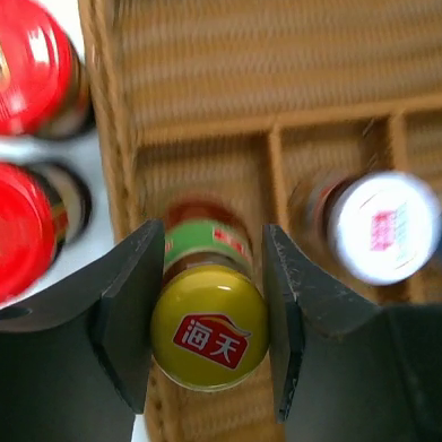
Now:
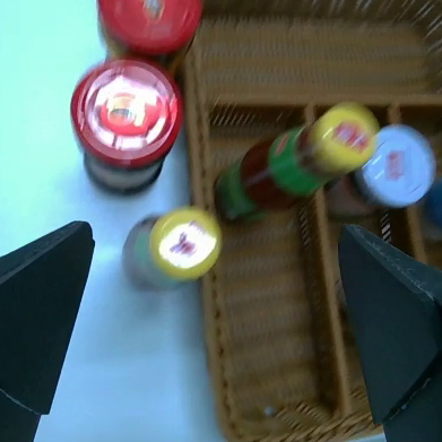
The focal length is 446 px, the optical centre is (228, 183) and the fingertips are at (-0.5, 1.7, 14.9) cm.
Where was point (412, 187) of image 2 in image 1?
[404, 258]
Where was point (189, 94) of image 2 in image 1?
[102, 129]
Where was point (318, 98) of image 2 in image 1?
[286, 118]
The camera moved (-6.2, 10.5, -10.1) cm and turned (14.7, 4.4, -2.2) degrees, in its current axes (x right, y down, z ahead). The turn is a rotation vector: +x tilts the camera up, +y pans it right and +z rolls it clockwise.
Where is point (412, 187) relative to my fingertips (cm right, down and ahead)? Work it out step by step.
Match in image 1: (404, 258)
Lens distortion: small
Without the rotation = (404, 258) rotated by (-14.7, -4.4, 2.2) degrees = (373, 387)
Disparity in y = 387 - 187 = 200 px
Pixels from centre = 387 - 183 = 204 px
Depth = (focal length * move down - pixels from centre * move ahead) / disparity = (446 * 10.5 - 204 * (-10.1)) / 200 = (4683 - (-2060.4)) / 200 = 6743.4 / 200 = 33.7 cm
Right of the camera = (x - centre x) * depth / focal length = (412 - 228) * 33.7 / 446 = 13.9 cm
Down from the camera = (y - centre y) * depth / focal length = (187 - 183) * 33.7 / 446 = 0.3 cm
From the fingertips = (right, down, depth) - fingertips = (13.9, 0.3, 33.7) - (-0.5, 1.7, 14.9) = (14.4, -1.4, 18.8) cm
Would closing now pinch that exact spot? no
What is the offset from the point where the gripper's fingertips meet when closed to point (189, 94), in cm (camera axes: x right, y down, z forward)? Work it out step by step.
Match in image 1: (102, 129)
Lens distortion: small
Without the rotation = (102, 129) rotated by (-14.7, -4.4, 2.2) degrees = (64, 239)
Disparity in y = 239 - 94 = 145 px
Pixels from centre = 239 - 183 = 56 px
Depth = (focal length * move down - pixels from centre * move ahead) / disparity = (446 * 10.5 - 56 * (-10.1)) / 145 = (4683 - (-565.6)) / 145 = 5248.6 / 145 = 36.2 cm
Right of the camera = (x - centre x) * depth / focal length = (189 - 228) * 36.2 / 446 = -3.2 cm
Down from the camera = (y - centre y) * depth / focal length = (94 - 183) * 36.2 / 446 = -7.2 cm
From the fingertips = (right, down, depth) - fingertips = (-3.2, -7.2, 36.2) - (-0.5, 1.7, 14.9) = (-2.7, -8.9, 21.3) cm
Would closing now pinch that exact spot? no
